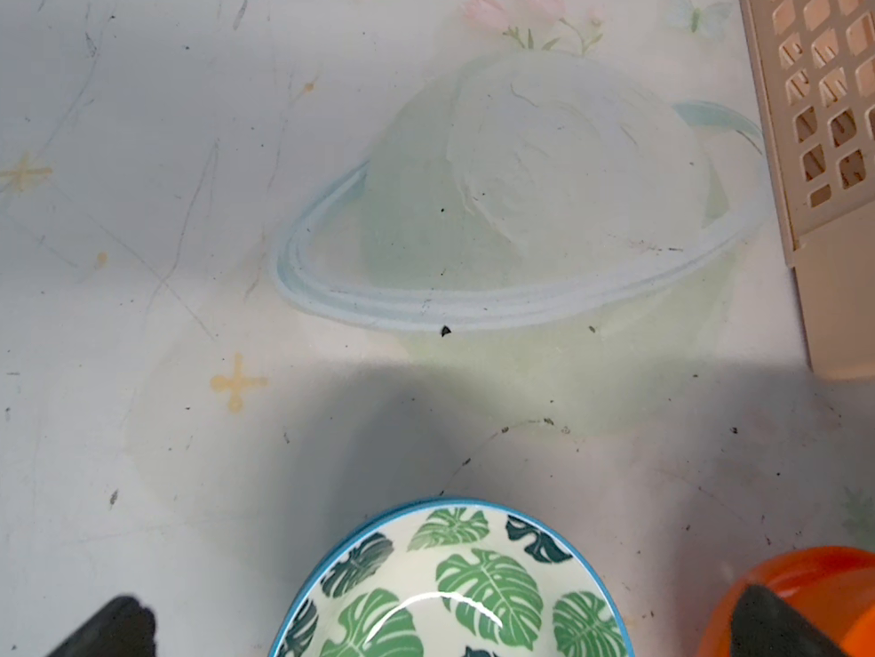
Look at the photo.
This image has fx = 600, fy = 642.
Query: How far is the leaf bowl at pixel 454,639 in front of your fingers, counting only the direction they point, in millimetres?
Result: About 79 millimetres
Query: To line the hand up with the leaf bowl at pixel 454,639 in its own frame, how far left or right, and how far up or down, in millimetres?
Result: 5 millimetres right and 138 millimetres down
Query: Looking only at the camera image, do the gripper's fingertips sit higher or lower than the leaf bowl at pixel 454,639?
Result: Higher
